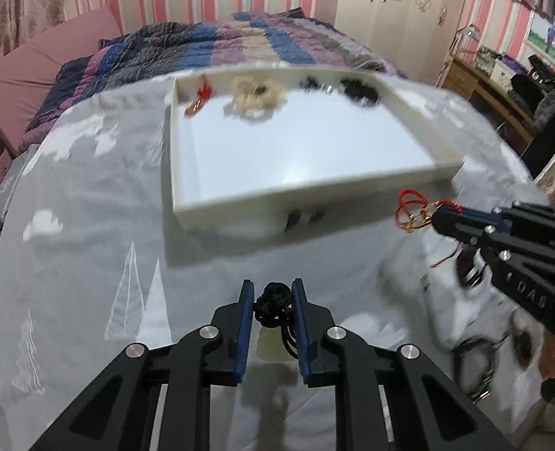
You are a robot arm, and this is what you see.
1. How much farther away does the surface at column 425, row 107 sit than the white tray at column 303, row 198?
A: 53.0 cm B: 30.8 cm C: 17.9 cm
C
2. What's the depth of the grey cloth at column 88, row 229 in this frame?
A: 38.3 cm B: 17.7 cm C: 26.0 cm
B
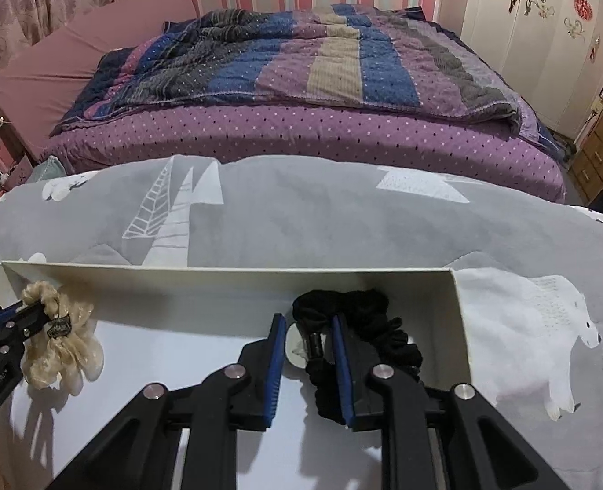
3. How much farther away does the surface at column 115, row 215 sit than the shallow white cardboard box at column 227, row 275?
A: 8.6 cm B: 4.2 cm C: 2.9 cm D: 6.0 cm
D
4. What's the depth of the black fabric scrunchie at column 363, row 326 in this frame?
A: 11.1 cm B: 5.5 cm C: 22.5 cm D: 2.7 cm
A
